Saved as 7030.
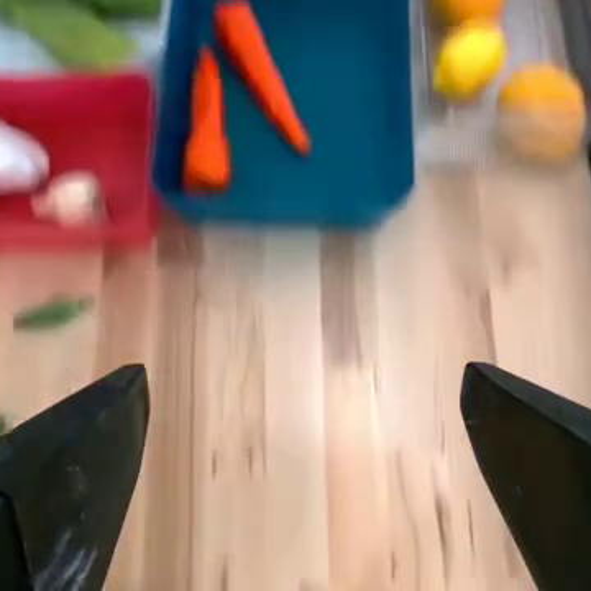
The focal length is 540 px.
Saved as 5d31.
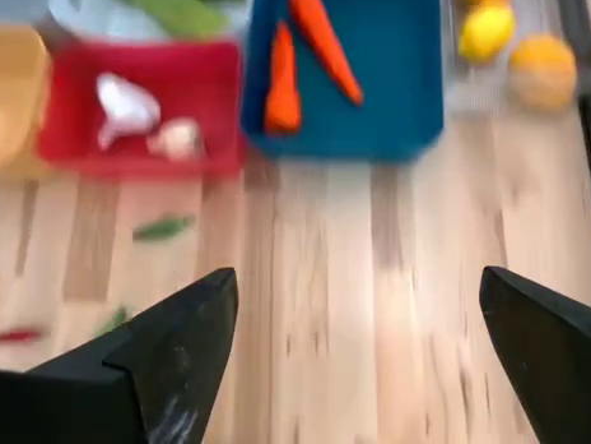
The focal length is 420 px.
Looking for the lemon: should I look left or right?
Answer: Right.
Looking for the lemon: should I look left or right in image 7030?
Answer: Right.
